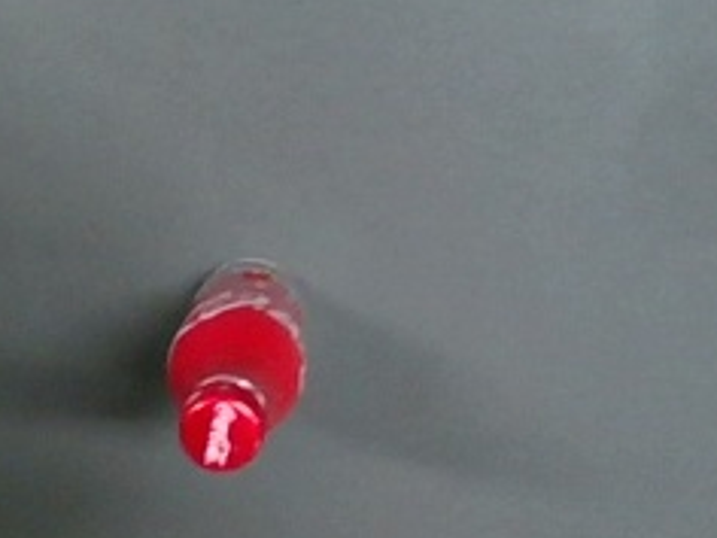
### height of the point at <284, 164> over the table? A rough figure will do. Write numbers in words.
Zero centimetres.

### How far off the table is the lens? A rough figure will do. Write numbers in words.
Fifty-five centimetres.

